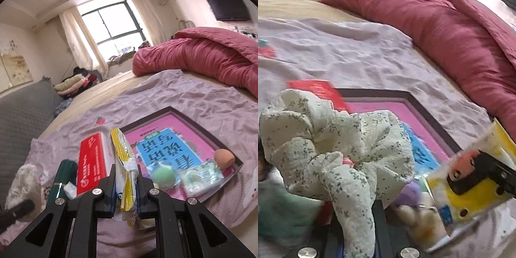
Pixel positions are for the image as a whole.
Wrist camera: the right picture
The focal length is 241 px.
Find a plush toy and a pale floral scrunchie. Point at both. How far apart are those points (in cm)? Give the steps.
Plush toy: at (418, 220), depth ~ 26.9 cm
Pale floral scrunchie: at (336, 151), depth ~ 10.5 cm
Gap in the image plane ~ 11.9 cm
Depth gap = 26.9 - 10.5 = 16.4 cm
Distance = sqrt(gap in the image plane**2 + depth gap**2) = sqrt(11.9**2 + 16.4**2) = 20.3 cm
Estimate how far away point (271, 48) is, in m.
0.517
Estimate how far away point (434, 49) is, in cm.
89.8
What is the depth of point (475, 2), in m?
0.770
